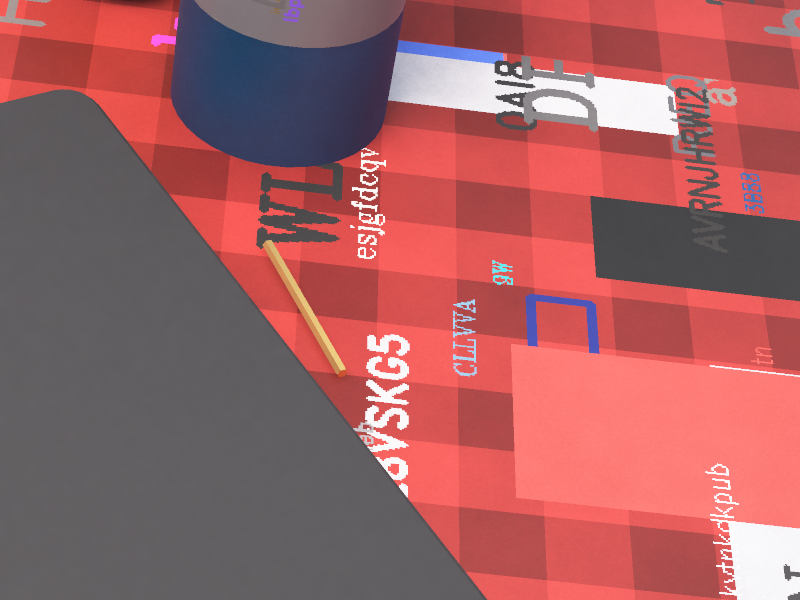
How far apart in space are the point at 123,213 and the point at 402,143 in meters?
0.09

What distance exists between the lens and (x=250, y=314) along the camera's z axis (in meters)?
0.63

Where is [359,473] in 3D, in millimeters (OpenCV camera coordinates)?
(-9, 40, 593)

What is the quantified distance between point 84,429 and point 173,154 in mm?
120

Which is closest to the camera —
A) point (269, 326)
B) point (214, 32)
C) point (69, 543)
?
point (69, 543)

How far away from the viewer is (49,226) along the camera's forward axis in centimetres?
64.2

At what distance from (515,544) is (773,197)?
0.16 meters

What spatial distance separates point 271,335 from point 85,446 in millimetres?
60

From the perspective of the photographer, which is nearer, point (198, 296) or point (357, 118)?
point (198, 296)

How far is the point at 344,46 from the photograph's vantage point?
2.197 feet

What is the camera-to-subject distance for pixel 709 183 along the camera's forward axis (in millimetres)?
714

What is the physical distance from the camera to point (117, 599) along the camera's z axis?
0.55 meters

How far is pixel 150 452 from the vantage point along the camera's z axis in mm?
589

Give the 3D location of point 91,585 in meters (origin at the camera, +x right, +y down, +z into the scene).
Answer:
(-0.067, 0.062, 0.556)

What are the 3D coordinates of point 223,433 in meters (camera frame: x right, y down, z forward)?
(-0.041, 0.031, 0.597)

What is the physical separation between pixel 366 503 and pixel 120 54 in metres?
0.19

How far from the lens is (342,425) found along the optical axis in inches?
23.79

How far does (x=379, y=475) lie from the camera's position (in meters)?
0.59

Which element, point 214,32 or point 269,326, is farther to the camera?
point 214,32

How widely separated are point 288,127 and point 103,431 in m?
0.12

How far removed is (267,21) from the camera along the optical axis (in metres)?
0.66

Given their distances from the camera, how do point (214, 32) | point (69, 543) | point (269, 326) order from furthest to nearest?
point (214, 32) > point (269, 326) > point (69, 543)

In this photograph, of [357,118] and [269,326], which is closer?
[269,326]
